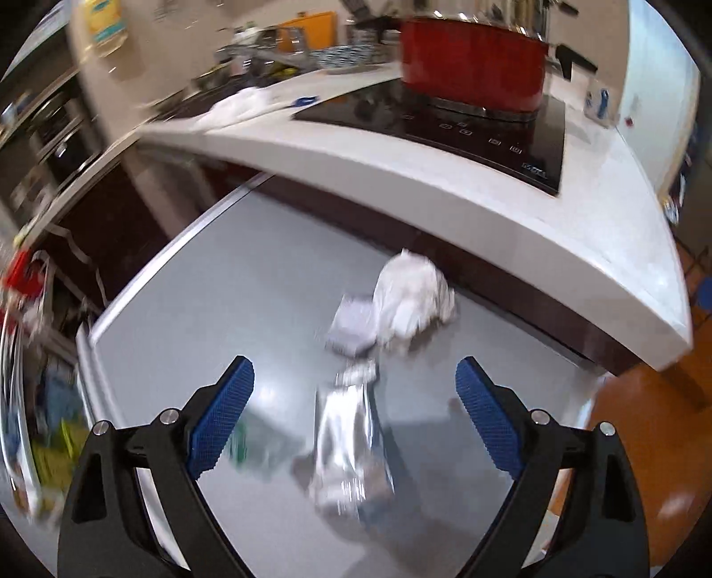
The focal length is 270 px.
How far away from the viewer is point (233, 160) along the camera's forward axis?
1.021ft

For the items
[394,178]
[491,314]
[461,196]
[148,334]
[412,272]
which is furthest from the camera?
[148,334]

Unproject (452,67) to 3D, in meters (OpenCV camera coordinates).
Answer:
(0.103, -0.232, 0.200)

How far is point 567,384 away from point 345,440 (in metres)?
0.20

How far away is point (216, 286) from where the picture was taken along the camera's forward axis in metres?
0.29

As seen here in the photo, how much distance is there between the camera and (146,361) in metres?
0.24

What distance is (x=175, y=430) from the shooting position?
0.198 ft

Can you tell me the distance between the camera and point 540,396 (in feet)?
0.60

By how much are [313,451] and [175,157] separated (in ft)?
2.17

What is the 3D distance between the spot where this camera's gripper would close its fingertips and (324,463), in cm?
9.2

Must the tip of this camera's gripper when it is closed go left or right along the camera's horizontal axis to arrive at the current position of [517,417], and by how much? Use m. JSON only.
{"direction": "right", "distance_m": 0.051}

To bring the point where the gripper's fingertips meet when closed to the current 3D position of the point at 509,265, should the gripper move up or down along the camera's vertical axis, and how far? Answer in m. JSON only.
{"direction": "up", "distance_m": 0.051}

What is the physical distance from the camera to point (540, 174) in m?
0.16

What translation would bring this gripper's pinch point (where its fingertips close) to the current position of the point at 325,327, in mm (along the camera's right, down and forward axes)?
(-25, -1, 117)

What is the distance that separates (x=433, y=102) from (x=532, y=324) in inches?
10.28

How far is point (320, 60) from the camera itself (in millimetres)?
430

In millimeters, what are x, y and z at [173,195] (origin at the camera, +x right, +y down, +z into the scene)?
(-832, -440, 1009)

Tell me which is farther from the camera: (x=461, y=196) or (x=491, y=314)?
(x=491, y=314)

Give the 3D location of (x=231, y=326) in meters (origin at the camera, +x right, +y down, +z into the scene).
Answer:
(-0.125, 0.037, 0.259)

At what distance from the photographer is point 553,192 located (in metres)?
0.15

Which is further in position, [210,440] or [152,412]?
[152,412]

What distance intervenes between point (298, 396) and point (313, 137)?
9.20 inches

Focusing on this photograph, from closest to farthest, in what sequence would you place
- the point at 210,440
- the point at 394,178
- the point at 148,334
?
the point at 210,440, the point at 394,178, the point at 148,334

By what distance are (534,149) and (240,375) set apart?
284 millimetres

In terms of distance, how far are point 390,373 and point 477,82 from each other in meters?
0.30

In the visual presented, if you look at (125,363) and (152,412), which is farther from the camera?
(125,363)

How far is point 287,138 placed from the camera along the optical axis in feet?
0.76
